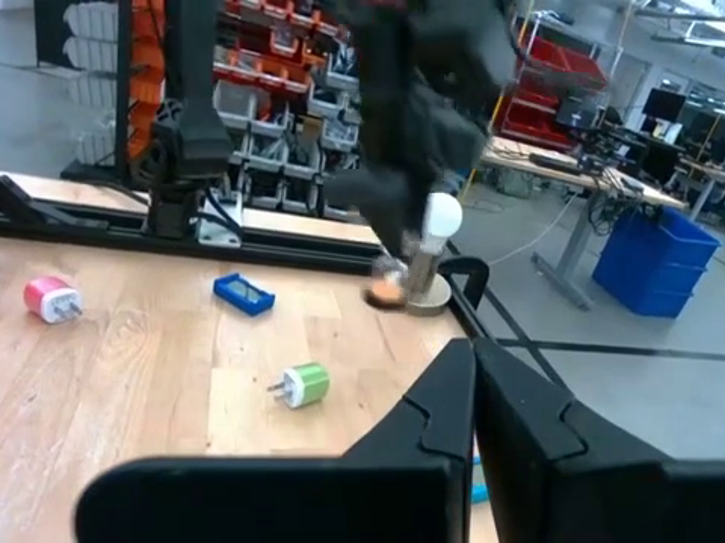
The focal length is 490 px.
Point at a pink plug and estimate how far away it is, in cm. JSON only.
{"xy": [52, 300], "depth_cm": 42.8}
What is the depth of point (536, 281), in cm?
321.1
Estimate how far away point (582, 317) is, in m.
2.90
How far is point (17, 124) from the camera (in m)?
2.84
